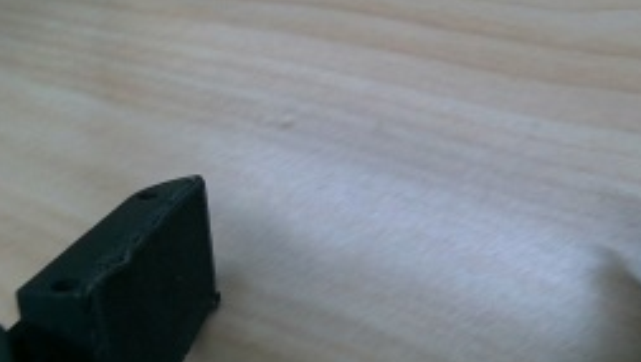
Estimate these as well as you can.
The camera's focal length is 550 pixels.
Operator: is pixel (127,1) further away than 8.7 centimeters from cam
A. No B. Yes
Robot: B. Yes
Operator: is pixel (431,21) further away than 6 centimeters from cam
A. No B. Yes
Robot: B. Yes
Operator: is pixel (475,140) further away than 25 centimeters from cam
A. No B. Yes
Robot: A. No
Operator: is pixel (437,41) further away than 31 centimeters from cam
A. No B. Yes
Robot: A. No
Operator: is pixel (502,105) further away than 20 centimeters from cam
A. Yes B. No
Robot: B. No
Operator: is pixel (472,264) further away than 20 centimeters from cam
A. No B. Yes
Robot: A. No
